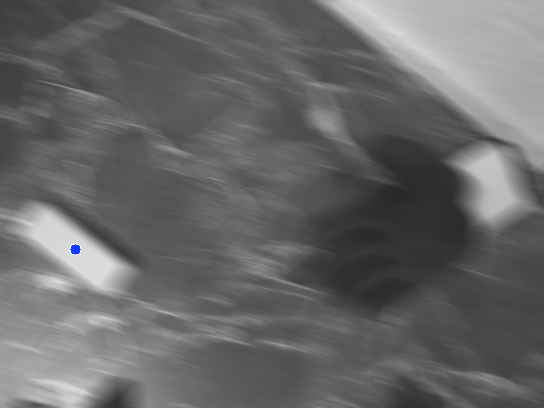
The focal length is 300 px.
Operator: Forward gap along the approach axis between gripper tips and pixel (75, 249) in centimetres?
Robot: 15.6 cm
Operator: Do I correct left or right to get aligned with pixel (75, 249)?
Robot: Left
